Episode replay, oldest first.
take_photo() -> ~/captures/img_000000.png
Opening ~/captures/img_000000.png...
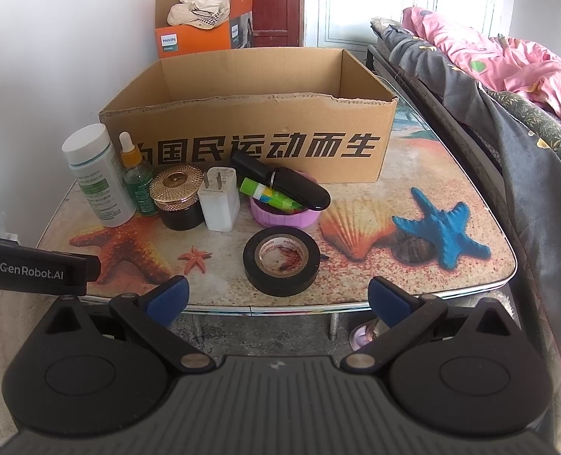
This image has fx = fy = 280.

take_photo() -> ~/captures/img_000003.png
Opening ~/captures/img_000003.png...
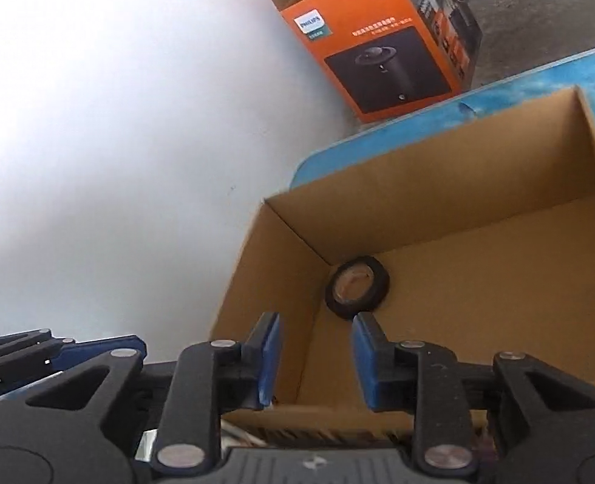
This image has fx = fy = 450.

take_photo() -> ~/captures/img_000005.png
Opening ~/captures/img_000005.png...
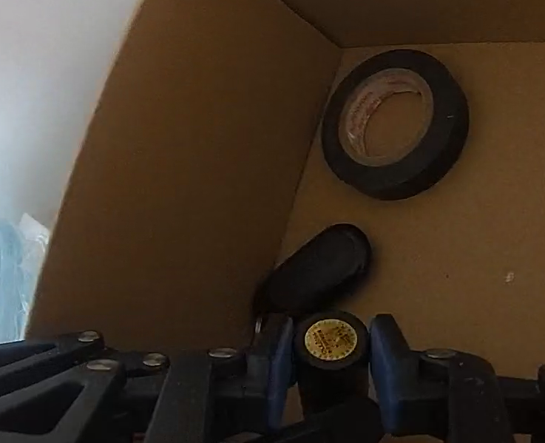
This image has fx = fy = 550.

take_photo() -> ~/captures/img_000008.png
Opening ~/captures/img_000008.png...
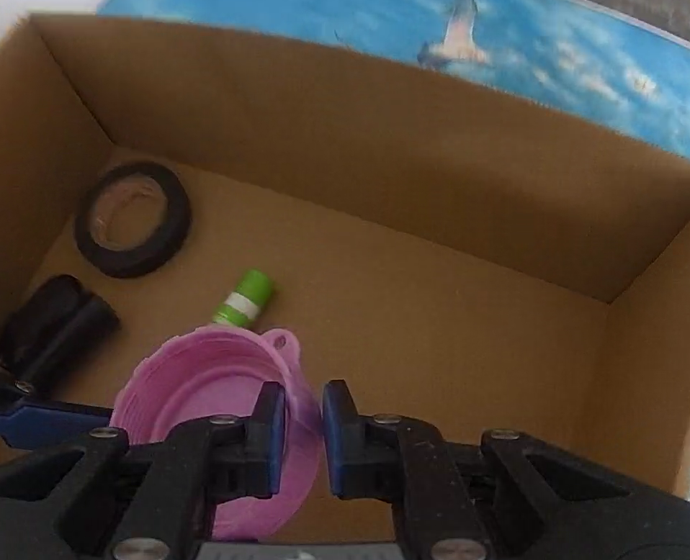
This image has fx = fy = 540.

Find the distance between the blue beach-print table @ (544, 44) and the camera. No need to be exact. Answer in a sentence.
Measured from the camera, the blue beach-print table @ (544, 44) is 12 in away.
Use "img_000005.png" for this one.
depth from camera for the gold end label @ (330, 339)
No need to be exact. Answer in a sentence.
Seen from the camera, the gold end label @ (330, 339) lies at a depth of 5 in.
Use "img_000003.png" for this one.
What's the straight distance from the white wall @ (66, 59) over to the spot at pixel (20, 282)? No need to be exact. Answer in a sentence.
distance from the white wall @ (66, 59) to the spot at pixel (20, 282) is roughly 20 in
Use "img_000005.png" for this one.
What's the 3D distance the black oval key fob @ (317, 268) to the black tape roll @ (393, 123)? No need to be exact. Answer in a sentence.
A string stretched from the black oval key fob @ (317, 268) to the black tape roll @ (393, 123) would measure 3 in.
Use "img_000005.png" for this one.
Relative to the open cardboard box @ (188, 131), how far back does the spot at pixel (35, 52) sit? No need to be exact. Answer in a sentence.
Depth-wise, the spot at pixel (35, 52) exceeds the open cardboard box @ (188, 131) by 21 in.
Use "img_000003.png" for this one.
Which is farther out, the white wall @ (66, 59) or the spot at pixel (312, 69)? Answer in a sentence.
Seen from the camera, of the white wall @ (66, 59) and the spot at pixel (312, 69) the further one is the spot at pixel (312, 69).
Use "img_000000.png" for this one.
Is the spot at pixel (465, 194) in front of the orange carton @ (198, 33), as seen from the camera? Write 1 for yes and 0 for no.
1
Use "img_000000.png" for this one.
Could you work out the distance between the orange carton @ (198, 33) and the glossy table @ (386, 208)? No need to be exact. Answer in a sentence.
Measured in 3D, the distance from the orange carton @ (198, 33) to the glossy table @ (386, 208) is 52 in.
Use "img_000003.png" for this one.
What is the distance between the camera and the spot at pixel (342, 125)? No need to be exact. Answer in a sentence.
Judging by eye, the spot at pixel (342, 125) is 64 in from the camera.
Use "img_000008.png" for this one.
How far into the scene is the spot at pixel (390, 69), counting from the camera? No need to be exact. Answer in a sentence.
The camera is separated from the spot at pixel (390, 69) by 7 in.
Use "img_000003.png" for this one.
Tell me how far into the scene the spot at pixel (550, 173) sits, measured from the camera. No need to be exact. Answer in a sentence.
The camera's distance to the spot at pixel (550, 173) comes out to 13 in.
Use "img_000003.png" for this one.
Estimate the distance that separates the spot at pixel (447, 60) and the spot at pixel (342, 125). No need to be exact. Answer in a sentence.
Going straight from the spot at pixel (447, 60) to the spot at pixel (342, 125) covers 19 in.
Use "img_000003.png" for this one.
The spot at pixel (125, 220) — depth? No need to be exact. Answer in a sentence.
The spot at pixel (125, 220) has a depth from the camera of 39 in.
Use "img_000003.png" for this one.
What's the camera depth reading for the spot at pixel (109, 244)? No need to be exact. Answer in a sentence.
Measured from the camera, the spot at pixel (109, 244) is 38 in away.
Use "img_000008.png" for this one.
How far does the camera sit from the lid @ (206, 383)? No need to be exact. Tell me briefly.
From the lens, the lid @ (206, 383) is about 7 in away.
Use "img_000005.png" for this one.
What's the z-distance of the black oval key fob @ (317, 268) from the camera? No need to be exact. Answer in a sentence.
The depth of the black oval key fob @ (317, 268) is 9 in.
